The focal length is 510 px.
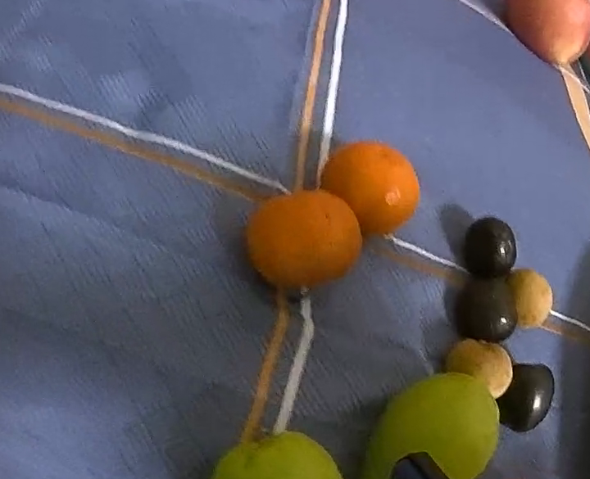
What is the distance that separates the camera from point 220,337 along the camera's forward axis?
0.154 meters

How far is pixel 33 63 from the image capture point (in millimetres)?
169

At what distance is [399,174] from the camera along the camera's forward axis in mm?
178

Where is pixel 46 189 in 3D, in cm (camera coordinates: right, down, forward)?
(-8.0, -1.8, 15.0)

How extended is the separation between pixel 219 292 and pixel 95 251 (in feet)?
0.137

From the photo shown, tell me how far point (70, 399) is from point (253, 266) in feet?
0.244

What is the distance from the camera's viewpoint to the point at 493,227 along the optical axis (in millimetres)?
204

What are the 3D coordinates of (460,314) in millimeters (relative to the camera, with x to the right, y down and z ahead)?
(69, 28, 199)

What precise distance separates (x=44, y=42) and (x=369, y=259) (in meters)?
0.155

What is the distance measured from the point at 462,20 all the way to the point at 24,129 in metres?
0.283

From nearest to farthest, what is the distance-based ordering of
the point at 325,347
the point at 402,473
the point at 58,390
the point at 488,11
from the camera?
the point at 402,473, the point at 58,390, the point at 325,347, the point at 488,11

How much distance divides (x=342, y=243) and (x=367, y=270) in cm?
3.8

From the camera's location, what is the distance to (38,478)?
11.5 centimetres

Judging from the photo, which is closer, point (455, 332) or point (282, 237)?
point (282, 237)

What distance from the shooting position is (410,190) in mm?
180

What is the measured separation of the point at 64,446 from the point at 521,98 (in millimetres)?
313

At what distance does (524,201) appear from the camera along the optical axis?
0.819ft

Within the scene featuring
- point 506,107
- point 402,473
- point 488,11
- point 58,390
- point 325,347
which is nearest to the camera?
point 402,473

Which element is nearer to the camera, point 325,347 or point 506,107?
point 325,347

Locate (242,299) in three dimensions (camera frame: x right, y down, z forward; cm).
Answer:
(-1.7, 1.9, 16.3)

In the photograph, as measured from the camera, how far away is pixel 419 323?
0.622ft

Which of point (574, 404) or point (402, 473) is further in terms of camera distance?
point (574, 404)

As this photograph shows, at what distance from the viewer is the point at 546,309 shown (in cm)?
20.1
